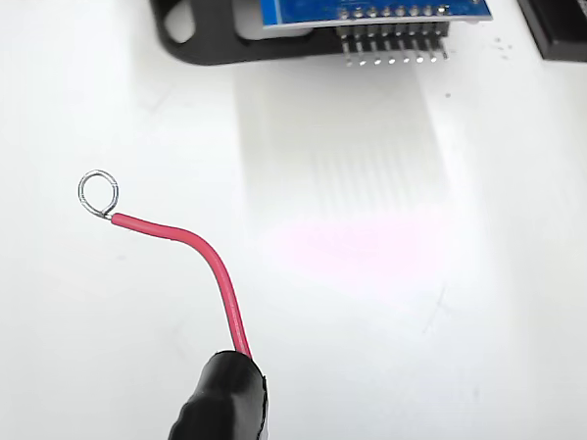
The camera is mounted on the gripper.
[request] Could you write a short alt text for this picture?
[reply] A red wire with a bare metal loop at its tip extends from a black sleeve over a white surface, near a blue circuit board with metal pins.
[request] Is the surface at <27, 39> set back farther from the camera than the surface at <534, 415>?
[reply] yes
[request] Nearer to camera: the black plastic holder at <191, 32>, or the surface at <11, 419>?
[reply] the surface at <11, 419>
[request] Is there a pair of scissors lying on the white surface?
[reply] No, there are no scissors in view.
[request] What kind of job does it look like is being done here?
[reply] It looks like some electronics work, perhaps using the looped wire as a probe or hooking it onto something near the circuit board.
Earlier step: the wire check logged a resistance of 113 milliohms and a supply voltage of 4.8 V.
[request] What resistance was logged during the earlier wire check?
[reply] The logged resistance was 113 milliohms.
[request] Check whether the distance from the camera to the surface at <308, 103> is below 0.6 m.
[reply] yes
